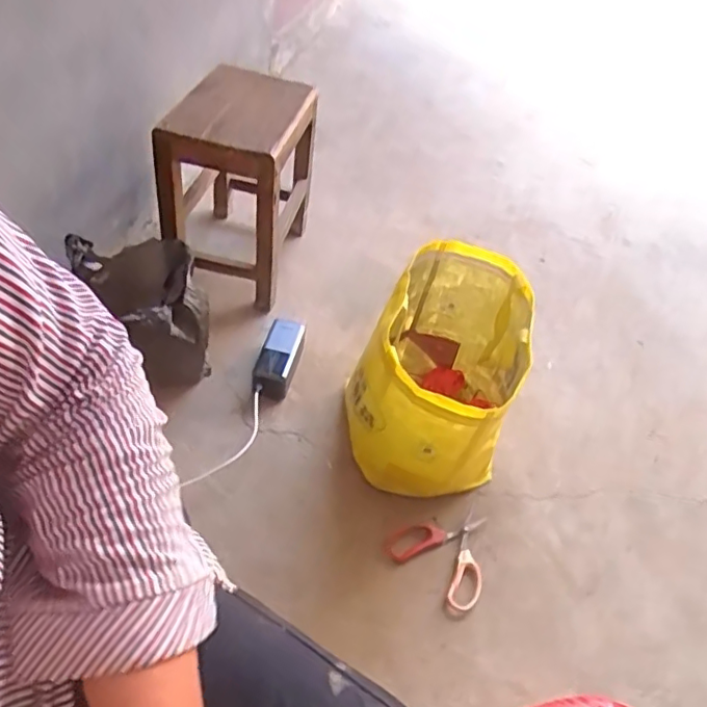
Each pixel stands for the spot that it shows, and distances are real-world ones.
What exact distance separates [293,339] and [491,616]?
498 millimetres

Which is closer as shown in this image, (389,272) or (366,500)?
(366,500)

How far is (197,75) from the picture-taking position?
1198mm

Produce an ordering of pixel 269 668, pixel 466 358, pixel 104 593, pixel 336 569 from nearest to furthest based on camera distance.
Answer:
pixel 104 593, pixel 269 668, pixel 336 569, pixel 466 358

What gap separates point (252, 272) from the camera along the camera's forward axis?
1071mm

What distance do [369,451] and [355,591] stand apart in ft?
0.610

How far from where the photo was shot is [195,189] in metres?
1.181

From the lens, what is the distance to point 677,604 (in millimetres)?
821

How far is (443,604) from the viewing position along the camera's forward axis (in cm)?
78.2

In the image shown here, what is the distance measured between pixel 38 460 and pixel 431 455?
53.1 centimetres

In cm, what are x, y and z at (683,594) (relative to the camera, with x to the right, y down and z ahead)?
(44.5, 32.4, 83.4)

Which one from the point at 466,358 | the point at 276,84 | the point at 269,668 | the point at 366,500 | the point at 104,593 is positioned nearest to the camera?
the point at 104,593

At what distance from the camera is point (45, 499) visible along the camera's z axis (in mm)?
315

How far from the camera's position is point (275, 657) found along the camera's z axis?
0.381 meters

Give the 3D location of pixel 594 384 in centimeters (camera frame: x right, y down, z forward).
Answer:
(42.7, 5.4, 109.9)

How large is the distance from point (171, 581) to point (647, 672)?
0.692m

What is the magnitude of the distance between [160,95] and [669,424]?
1.084m

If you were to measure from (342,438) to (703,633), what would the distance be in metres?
0.540

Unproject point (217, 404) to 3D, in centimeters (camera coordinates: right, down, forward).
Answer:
(-21.1, 8.0, 96.4)

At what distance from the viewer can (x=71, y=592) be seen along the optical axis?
1.008ft

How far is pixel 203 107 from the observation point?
97.9 cm

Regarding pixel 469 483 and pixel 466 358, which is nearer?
pixel 469 483
